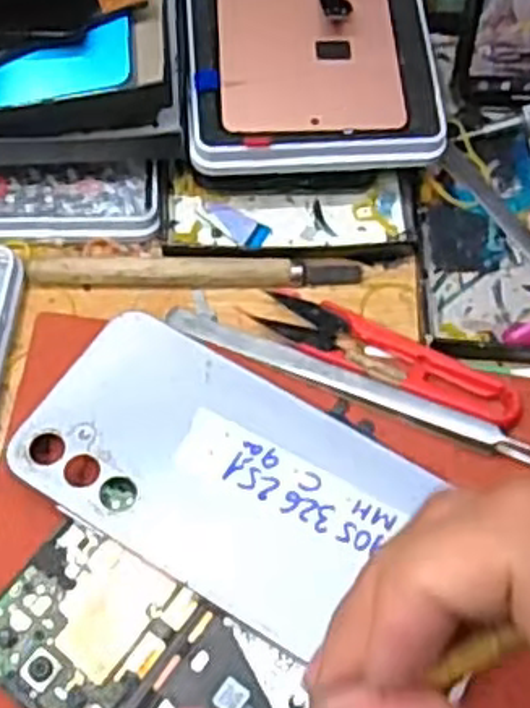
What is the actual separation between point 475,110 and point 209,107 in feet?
0.422

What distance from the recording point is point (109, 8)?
1.141 feet

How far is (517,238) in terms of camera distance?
0.389m

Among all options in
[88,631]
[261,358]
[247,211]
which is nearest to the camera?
[88,631]

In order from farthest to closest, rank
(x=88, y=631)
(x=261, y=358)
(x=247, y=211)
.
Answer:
(x=247, y=211) → (x=261, y=358) → (x=88, y=631)

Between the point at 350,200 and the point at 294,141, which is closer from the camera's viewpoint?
the point at 294,141

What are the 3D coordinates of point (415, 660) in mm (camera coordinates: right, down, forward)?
(27, 55, 178)

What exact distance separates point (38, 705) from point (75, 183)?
189 millimetres

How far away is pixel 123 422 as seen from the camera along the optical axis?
1.095 feet

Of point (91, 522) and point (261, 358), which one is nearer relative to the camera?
point (91, 522)

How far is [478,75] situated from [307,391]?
0.533 feet

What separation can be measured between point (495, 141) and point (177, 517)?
21.3cm

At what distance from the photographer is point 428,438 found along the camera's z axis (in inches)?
13.76

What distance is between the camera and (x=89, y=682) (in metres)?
0.305

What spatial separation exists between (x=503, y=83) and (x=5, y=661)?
0.984 feet

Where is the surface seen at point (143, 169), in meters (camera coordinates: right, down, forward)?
(-0.050, -0.076, 0.385)

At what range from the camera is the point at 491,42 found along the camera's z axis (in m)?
0.393

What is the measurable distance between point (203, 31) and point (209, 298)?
0.108 m

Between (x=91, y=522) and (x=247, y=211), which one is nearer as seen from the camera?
(x=91, y=522)

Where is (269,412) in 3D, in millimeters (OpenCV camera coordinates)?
(2, 20, 343)

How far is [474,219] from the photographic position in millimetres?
391

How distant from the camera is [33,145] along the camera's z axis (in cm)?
36.3

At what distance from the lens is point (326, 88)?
36.5 cm
